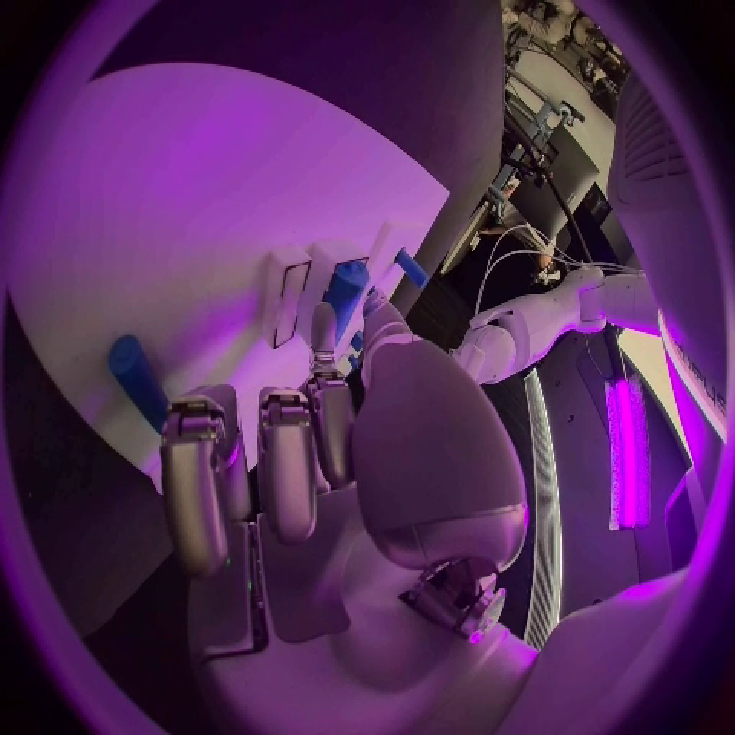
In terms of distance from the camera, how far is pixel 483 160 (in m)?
0.28

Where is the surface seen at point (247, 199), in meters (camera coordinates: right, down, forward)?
(-0.048, -0.056, 0.067)

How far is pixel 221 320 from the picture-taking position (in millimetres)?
95

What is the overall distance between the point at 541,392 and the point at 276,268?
3.02 meters

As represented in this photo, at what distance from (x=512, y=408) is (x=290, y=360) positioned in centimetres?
238.4

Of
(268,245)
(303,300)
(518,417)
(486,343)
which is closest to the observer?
(268,245)

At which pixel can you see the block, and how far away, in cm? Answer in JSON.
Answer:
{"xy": [343, 293], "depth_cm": 13.1}

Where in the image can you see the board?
(184,201)

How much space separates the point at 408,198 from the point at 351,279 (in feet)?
0.36

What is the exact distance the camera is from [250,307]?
10.8cm

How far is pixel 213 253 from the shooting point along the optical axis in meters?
0.07

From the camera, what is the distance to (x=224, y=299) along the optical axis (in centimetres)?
8.9

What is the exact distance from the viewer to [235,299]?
0.310 feet

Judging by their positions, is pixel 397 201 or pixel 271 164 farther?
pixel 397 201

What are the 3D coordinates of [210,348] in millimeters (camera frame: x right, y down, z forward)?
(-86, -8, 98)

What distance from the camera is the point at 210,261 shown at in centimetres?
7.0

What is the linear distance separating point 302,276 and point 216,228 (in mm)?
53

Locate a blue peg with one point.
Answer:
(135,378)

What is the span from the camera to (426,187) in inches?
7.28

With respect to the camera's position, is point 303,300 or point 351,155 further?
point 303,300
